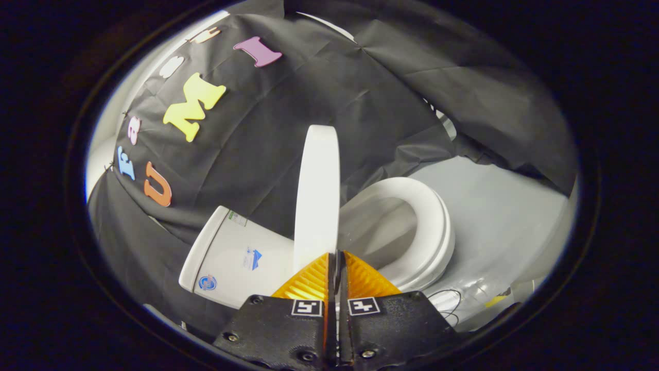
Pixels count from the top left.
How far away does the spot at pixel (226, 175) sit from the point where this was shot, in inches? Just the number.
34.1

Is the spot at pixel (222, 233) or is the spot at pixel (242, 120) the farther one from the camera?
spot at pixel (242, 120)

How far off is the spot at pixel (398, 273) from the spot at pixel (242, 120), in inches? Just the number.
39.3

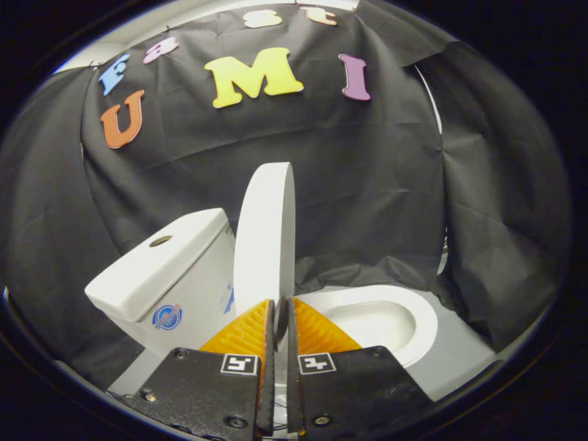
How far away does the spot at pixel (182, 106) sit from the point where this was shot, in inches? Just the number.
26.5

Is the spot at pixel (230, 113) or is the spot at pixel (168, 217) the farther one from the camera?
spot at pixel (168, 217)

How far off is the spot at pixel (182, 106) from the spot at pixel (386, 125), in inches? Just the number.
39.6

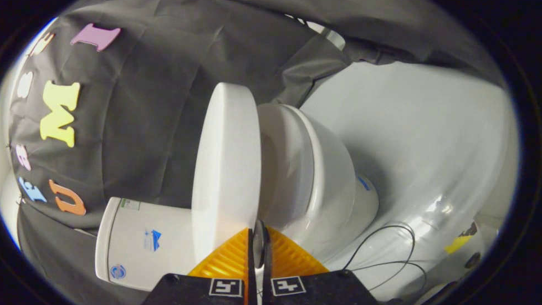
How far away does the spot at pixel (203, 44) sit from the point where this was shot, in inches? Just the number.
27.4

Is the spot at pixel (322, 272) or is the spot at pixel (114, 156) the farther one from the camera?
spot at pixel (114, 156)

How far off is the spot at pixel (296, 248) from the spot at pixel (197, 108), in inches? Just the number.
37.8

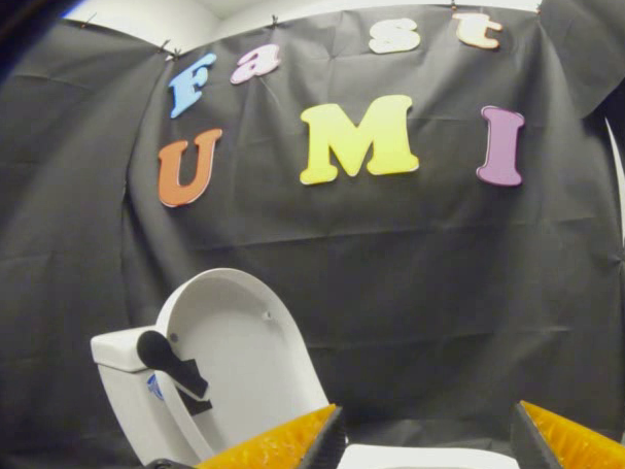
How far away does the spot at pixel (383, 37) sit from the point where this was shot, in inches? Just the number.
44.8

Is the spot at pixel (497, 361) or is the spot at pixel (614, 149) the farther one from the camera?
spot at pixel (497, 361)

How far off is the spot at pixel (614, 149) from the spot at pixel (611, 148), in inches? Just the number.
0.4

